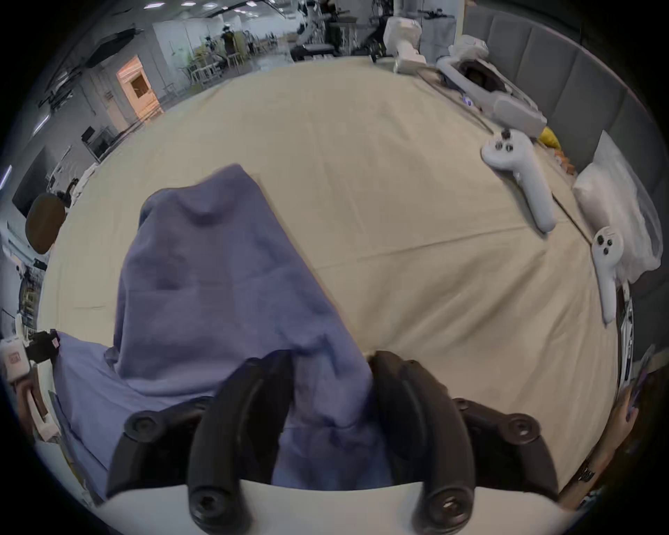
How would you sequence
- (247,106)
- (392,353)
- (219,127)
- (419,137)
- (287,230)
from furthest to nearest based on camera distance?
(247,106), (219,127), (419,137), (287,230), (392,353)

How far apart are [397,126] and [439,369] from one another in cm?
30.7

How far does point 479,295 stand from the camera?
13.5cm

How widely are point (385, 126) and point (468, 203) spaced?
0.166 m

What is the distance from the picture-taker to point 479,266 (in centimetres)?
14.5

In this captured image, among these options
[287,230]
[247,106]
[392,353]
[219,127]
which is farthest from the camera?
[247,106]

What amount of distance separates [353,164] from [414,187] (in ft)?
0.231

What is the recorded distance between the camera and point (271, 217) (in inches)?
7.23

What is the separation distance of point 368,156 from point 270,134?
15.0 centimetres

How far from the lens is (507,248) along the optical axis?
152 millimetres

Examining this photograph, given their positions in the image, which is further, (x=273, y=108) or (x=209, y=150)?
(x=273, y=108)

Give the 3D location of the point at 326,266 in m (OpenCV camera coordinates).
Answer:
(-0.006, -0.001, 0.149)

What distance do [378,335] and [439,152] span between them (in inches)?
9.53

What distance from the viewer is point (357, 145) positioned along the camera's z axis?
21.2 centimetres

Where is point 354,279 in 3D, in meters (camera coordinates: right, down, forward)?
(0.015, 0.008, 0.144)

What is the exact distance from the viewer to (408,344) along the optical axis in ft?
0.408

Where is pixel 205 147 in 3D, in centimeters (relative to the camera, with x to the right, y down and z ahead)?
(-21.2, -19.7, 24.0)

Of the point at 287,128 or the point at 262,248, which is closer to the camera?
the point at 262,248

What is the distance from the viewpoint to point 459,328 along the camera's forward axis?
12.6 centimetres

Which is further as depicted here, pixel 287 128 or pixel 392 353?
pixel 287 128

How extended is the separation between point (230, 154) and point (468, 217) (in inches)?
11.93

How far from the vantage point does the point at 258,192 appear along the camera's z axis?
7.90 inches

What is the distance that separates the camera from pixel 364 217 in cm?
16.7
